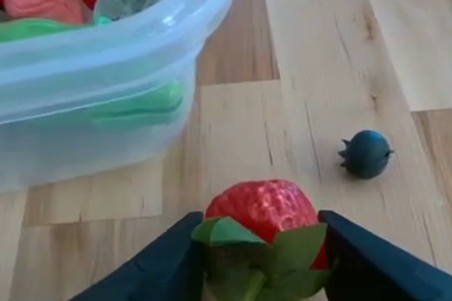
### distance camera the red strawberry near (x=266, y=223)
I need it in cm.
9.2

### What's the depth of the tiny dark berry near (x=367, y=152) in this frame, in cm?
11.7

### Measure the width of the tiny dark berry near (x=367, y=152) from the image. I need it in cm.
1.5

